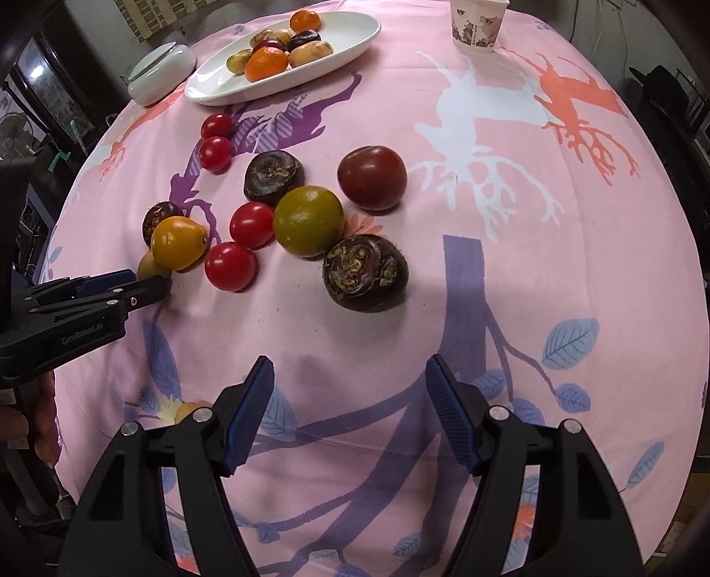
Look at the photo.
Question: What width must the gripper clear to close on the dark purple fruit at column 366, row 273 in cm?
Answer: Best guess: 4.2 centimeters.

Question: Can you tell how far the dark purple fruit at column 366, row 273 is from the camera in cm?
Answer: Somewhere near 13.0 centimeters.

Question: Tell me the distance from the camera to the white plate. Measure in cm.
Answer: The white plate sits about 25.3 centimeters away.

